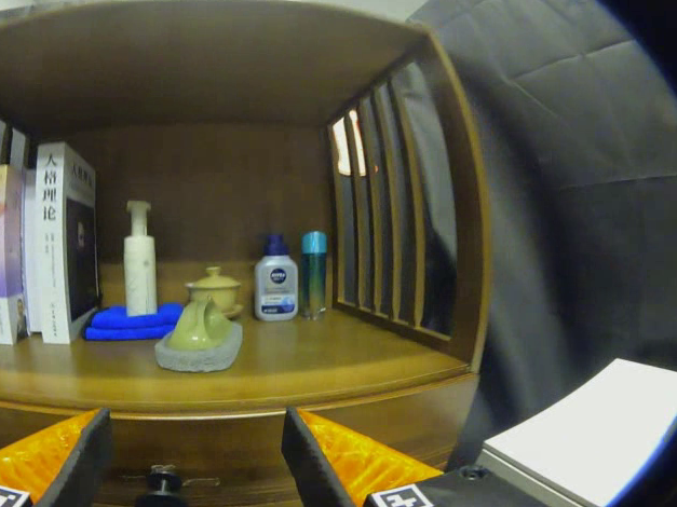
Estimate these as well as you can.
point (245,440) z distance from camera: 20.8cm
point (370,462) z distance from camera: 10.0cm
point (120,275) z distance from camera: 46.9cm
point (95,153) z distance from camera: 45.8cm
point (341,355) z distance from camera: 33.8cm
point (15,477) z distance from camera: 4.8cm
